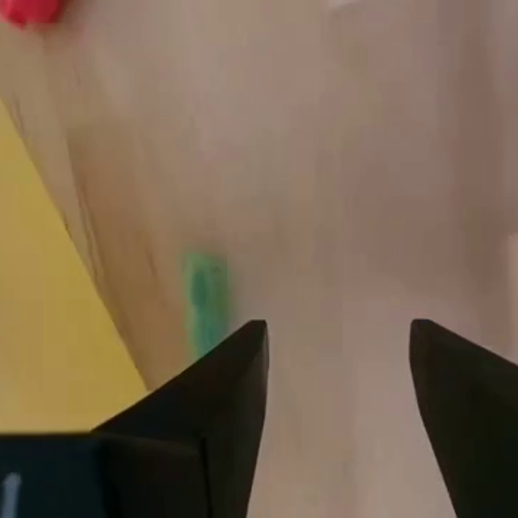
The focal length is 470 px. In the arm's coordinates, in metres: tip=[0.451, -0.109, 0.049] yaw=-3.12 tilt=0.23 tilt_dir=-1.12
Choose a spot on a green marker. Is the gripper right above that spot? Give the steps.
Green marker: pixel (206, 298)
Spot straight below the gripper: (345, 298)
Offset right in the picture ≈ -0.049 m
Offset up in the picture ≈ -0.001 m
Picture right, in the arm's axes = (cos(yaw), sin(yaw)) = (cos(-3.12), sin(-3.12)) = (-1.000, -0.022)
Picture up, in the arm's axes = (-sin(yaw), cos(yaw)) = (0.022, -1.000)
Move = offset right × picture right + offset up × picture up = -0.049 × (-1.000, -0.022) + (-0.001) × (0.022, -1.000) = (0.049, 0.002) m
Goal = tip + move = (0.451, -0.109) + (0.049, 0.002) = (0.500, -0.107) m
Distance to move = √(0.049² + 0.002²) = 0.049 m
Lined up (within 0.02 m)? 0.049 ≥ 0.02, so no
